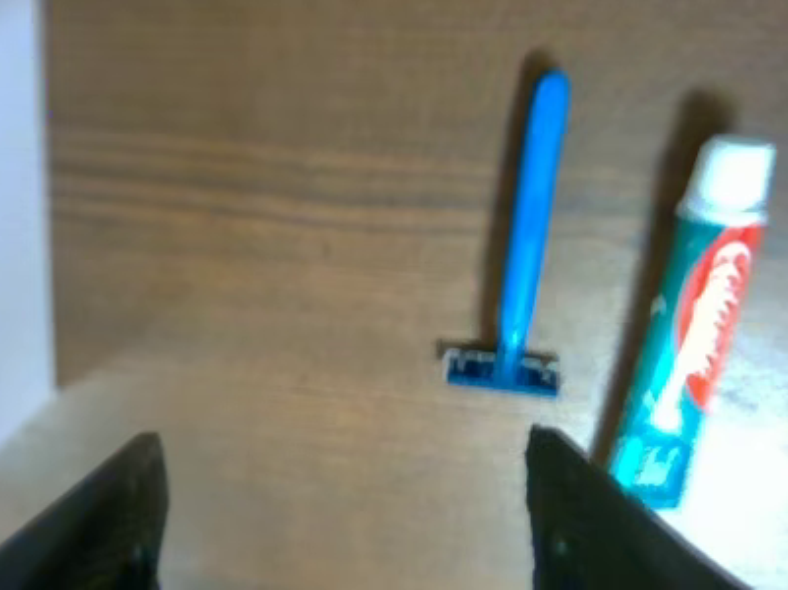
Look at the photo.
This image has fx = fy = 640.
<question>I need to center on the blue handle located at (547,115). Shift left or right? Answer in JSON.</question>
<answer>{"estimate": "right"}</answer>
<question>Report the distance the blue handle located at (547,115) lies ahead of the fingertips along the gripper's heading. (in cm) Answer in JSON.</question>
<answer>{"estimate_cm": 12}</answer>
